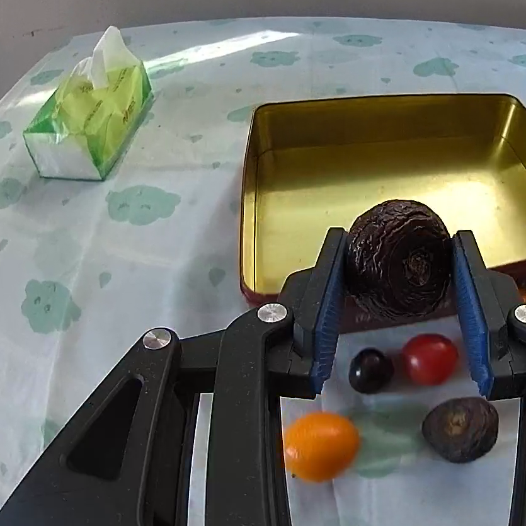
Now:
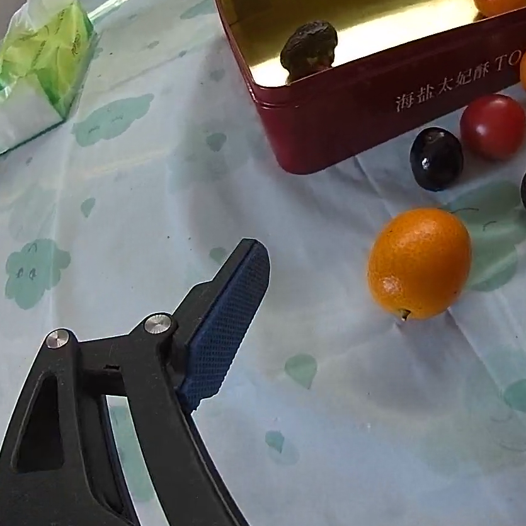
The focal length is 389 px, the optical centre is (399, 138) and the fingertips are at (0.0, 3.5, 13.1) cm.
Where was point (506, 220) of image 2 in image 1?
[404, 433]
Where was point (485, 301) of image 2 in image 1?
[361, 483]
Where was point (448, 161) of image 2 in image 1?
[378, 377]
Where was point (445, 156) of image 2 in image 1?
[376, 374]
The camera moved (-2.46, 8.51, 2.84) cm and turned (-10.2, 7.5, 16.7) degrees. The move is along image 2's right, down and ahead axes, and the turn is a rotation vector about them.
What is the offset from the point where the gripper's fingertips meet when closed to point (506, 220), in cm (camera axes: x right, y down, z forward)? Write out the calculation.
Match in image 1: (404, 433)
Lens distortion: too large to triangulate
Depth ≈ 15.9 cm
Right of the camera ≈ 4.6 cm
Down from the camera ≈ 3.5 cm
From the fingertips = (right, down, depth) - fingertips = (4.6, 3.5, 15.9) - (0.0, 3.5, 13.1) = (4.6, 0.0, 2.8) cm
Between the fingers? no
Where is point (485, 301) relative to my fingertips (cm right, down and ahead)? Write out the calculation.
Match in image 1: (361, 483)
Lens distortion: too large to triangulate
Depth ≈ 13.5 cm
Right of the camera ≈ 3.3 cm
Down from the camera ≈ 6.1 cm
From the fingertips = (right, down, depth) - fingertips = (3.3, 6.1, 13.5) - (0.0, 3.5, 13.1) = (3.3, 2.6, 0.4) cm
Between the fingers? no
